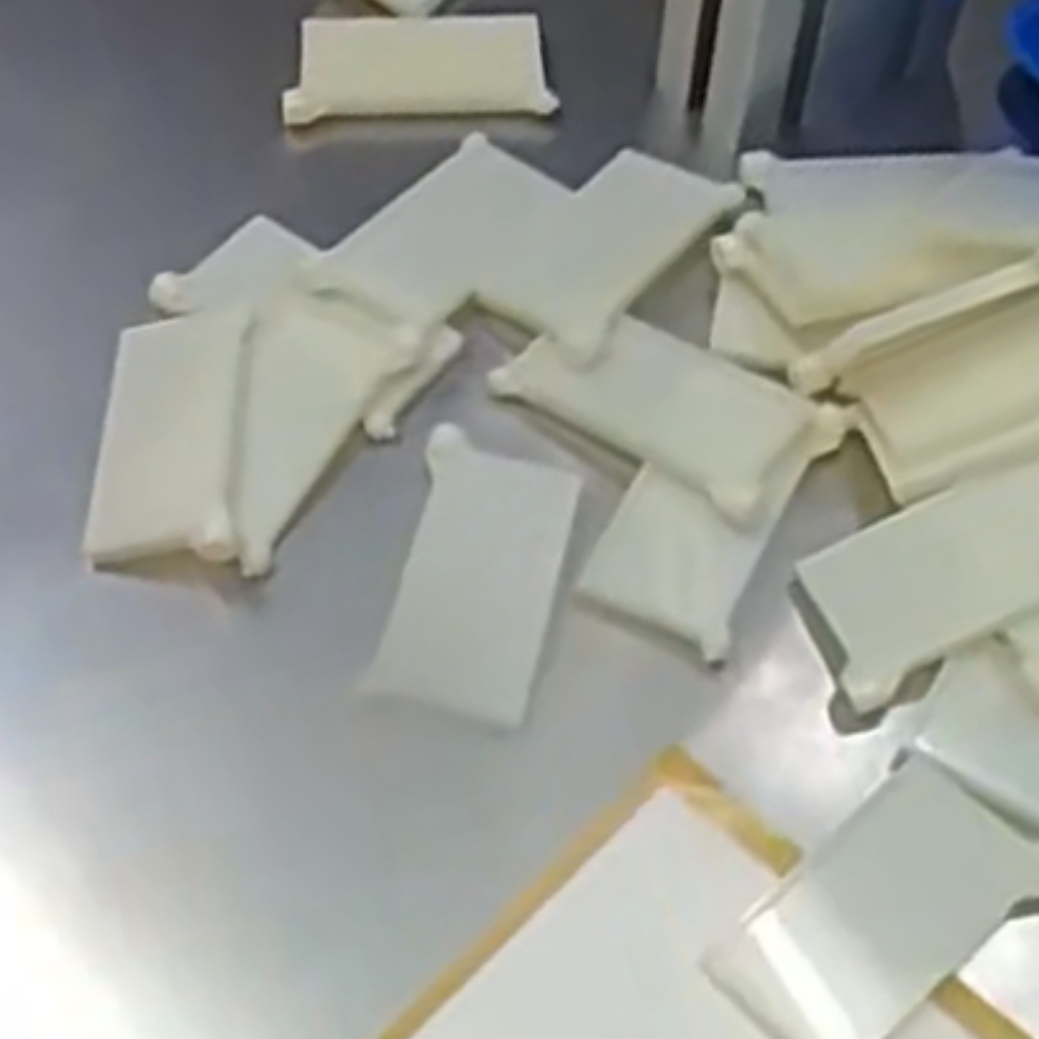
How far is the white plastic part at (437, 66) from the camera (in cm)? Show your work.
Edge pixels: (282, 105), (556, 94)
True size ~ 8.0 cm
Size in the image = sqrt((556 - 282)**2 + (105 - 94)**2) = 274 px
Focal length ~ 1760 px
Depth = focal length * true size / size in the image = 1760 * 8.0 / 274 = 51.4 cm
